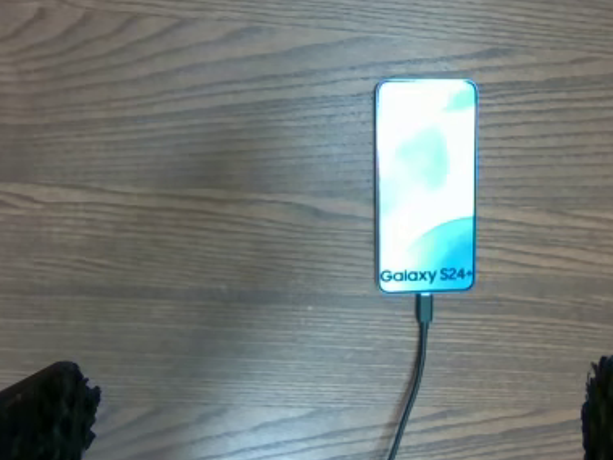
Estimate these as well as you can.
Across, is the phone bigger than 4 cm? Yes.
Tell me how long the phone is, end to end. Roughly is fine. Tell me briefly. 16 cm.
